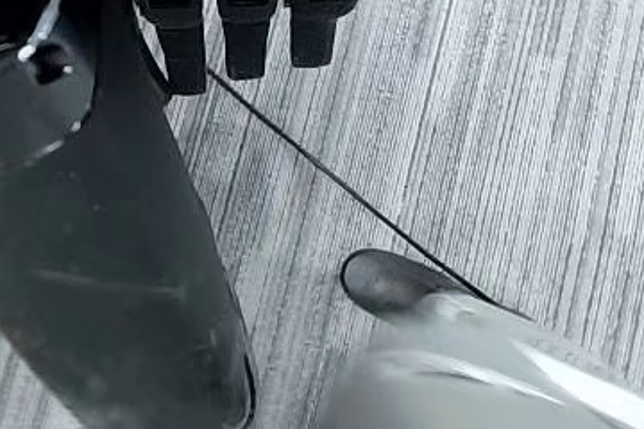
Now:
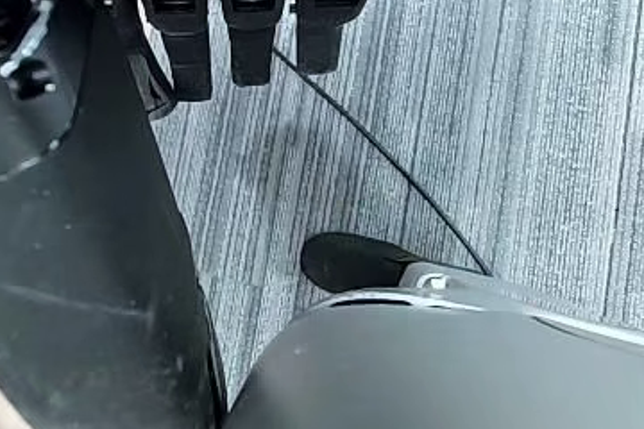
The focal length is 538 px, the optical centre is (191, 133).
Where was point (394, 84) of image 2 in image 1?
hidden
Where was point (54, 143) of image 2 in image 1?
on the gripper
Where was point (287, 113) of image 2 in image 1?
hidden
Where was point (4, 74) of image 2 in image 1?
moved
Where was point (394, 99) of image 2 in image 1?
hidden
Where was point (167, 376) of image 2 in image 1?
on the gripper
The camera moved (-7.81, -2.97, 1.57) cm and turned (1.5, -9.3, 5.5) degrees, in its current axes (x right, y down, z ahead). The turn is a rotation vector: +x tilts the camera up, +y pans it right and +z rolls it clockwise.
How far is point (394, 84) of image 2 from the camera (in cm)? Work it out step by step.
In image 1: hidden, so can't triangulate
Estimated depth ≈ 58.4 cm
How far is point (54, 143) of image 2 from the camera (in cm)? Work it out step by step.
In image 1: it moves with the camera, so can't triangulate
Estimated depth ≈ 6.2 cm
